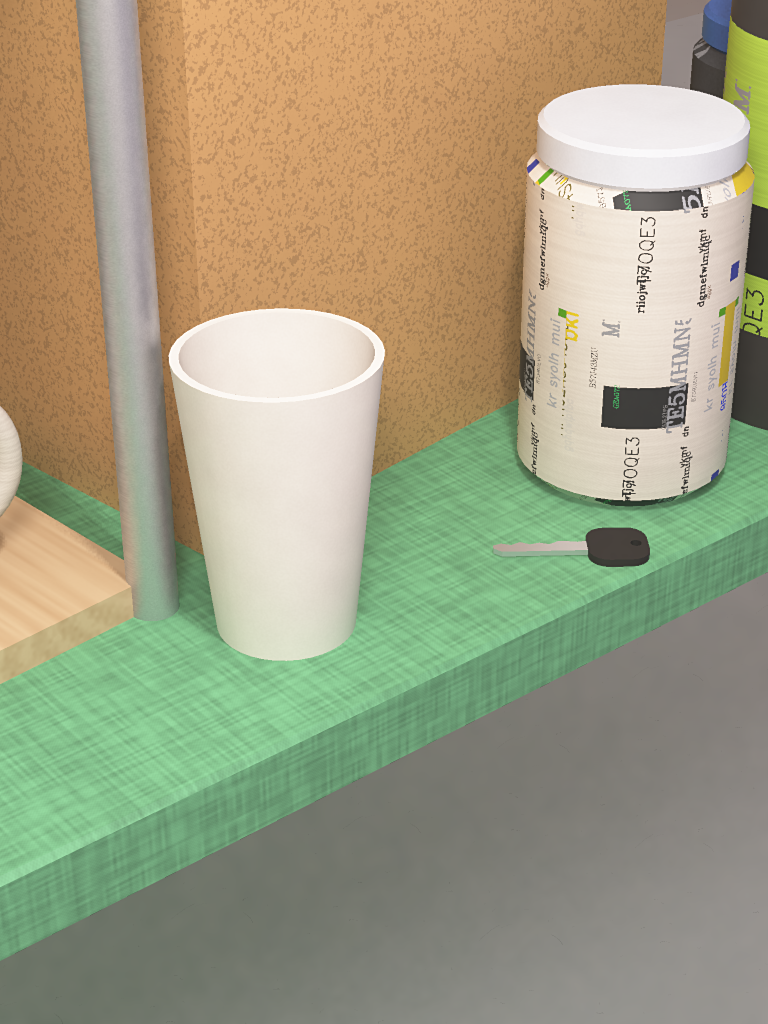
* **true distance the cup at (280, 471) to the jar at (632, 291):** 15.7 centimeters.
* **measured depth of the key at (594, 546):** 67.9 centimeters.
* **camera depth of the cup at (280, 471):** 57.9 centimeters.
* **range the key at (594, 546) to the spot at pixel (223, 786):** 17.7 centimeters.
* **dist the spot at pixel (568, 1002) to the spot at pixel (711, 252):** 81.3 centimeters.
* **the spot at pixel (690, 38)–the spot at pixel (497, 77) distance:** 147.8 centimeters.
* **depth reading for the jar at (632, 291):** 65.9 centimeters.
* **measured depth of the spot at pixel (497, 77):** 70.3 centimeters.
